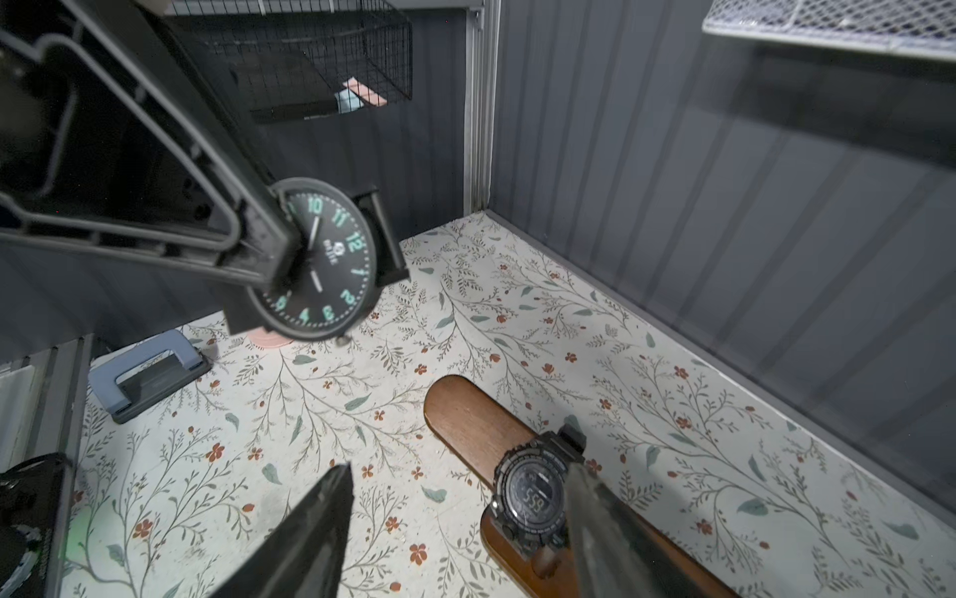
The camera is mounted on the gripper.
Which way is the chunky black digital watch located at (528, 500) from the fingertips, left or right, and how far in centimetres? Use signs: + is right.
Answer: 3.8
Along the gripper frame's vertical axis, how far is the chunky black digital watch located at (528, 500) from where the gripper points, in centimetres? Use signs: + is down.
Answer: 10.6
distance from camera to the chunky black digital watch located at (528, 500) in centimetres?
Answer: 20.2
